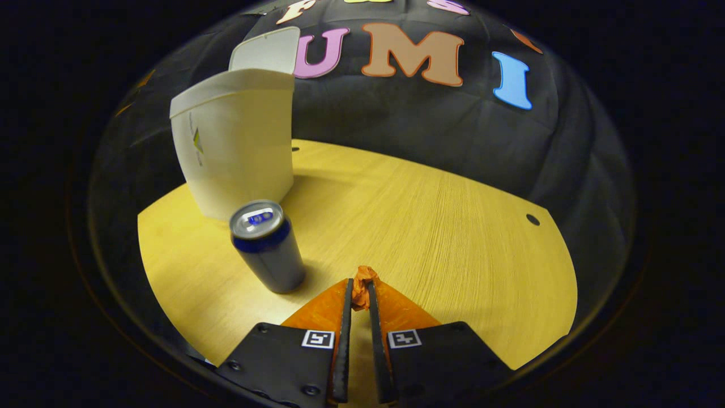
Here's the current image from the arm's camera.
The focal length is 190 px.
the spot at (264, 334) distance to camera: 6.5 cm
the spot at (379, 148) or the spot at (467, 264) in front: the spot at (467, 264)
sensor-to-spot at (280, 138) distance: 27.4 cm
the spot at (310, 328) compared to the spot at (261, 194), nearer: the spot at (310, 328)
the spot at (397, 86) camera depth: 46.9 cm
